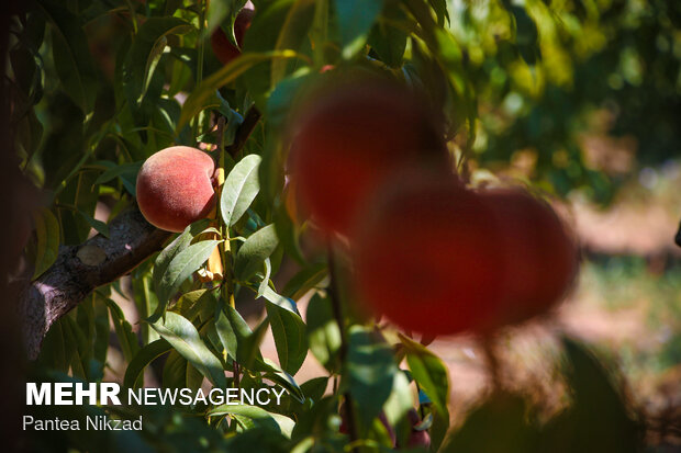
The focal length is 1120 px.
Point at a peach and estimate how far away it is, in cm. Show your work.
Location: (430, 257)
Endpoints: (392, 182), (470, 330)
Span in the image = √((470 - 392)² + (330 - 182)²) = 167 px
True span ≈ 8.5 cm
Distance = focal length · true span / span in the image = 1120 · 8.5 / 167 = 57.0 cm
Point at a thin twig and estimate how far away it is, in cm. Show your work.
Location: (244, 131)
Endpoints: (231, 155), (257, 109)
Span in the image = √((257 - 231)² + (155 - 109)²) = 53 px
True span ≈ 4.6 cm
Distance = focal length · true span / span in the image = 1120 · 4.6 / 53 = 97.2 cm
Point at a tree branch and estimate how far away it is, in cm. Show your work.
Location: (98, 262)
Endpoints: (23, 326), (260, 115)
Span in the image = √((260 - 23)² + (326 - 115)²) = 317 px
True span ≈ 27.5 cm
Distance = focal length · true span / span in the image = 1120 · 27.5 / 317 = 97.2 cm
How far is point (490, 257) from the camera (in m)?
0.569
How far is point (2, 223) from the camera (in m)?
0.595
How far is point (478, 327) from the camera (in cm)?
57.9
